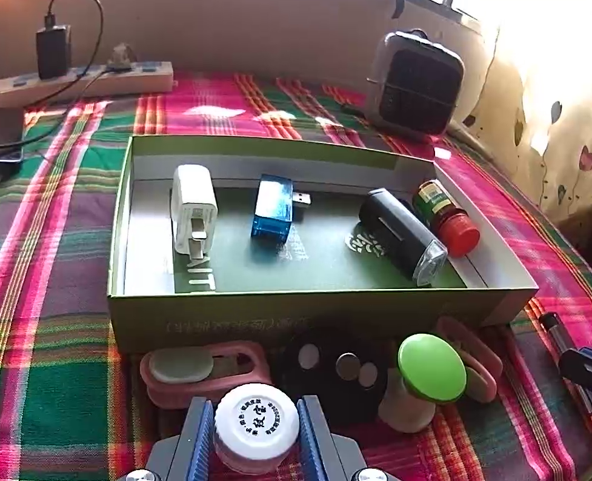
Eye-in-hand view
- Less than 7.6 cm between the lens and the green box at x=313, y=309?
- nope
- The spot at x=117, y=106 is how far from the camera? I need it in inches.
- 14.0 in
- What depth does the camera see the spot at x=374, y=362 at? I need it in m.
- 0.148 m
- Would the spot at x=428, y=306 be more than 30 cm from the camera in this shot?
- nope
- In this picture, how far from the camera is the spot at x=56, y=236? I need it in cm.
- 18.7 cm
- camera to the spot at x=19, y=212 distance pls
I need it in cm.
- 19.7 cm
